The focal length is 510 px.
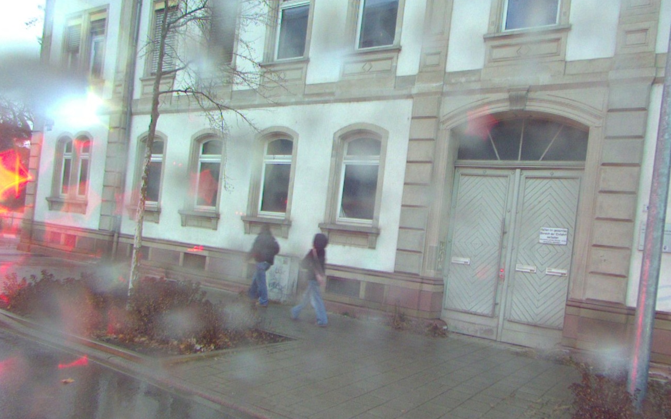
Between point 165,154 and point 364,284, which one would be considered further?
point 165,154

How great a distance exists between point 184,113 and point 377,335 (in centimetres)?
872

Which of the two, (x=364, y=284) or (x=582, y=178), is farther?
(x=364, y=284)

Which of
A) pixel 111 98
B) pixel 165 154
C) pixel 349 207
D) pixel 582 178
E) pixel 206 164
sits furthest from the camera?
pixel 111 98

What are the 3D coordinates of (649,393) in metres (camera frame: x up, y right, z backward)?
(-1.75, 3.12, -4.73)

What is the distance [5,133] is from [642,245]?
651 inches

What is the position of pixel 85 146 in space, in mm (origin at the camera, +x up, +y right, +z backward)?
(1909, -7997, -17446)

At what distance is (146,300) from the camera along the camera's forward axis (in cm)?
740

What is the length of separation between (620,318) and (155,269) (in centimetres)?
1172

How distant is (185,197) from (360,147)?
5.60 meters

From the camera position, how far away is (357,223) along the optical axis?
1107 centimetres

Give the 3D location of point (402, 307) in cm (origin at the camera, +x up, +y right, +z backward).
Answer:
(-183, 130, -982)

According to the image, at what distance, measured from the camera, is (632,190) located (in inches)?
306

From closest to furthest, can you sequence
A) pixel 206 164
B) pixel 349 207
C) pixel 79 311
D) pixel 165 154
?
1. pixel 79 311
2. pixel 349 207
3. pixel 206 164
4. pixel 165 154

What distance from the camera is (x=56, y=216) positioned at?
17708 mm

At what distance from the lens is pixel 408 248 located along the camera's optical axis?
9.91 meters

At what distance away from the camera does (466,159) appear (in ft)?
33.9

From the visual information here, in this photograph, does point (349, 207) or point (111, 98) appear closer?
point (349, 207)

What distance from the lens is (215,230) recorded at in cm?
1344

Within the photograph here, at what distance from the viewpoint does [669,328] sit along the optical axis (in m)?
7.15

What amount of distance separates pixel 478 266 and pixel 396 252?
1650mm

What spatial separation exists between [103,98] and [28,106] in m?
1.99

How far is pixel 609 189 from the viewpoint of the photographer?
7.96 meters
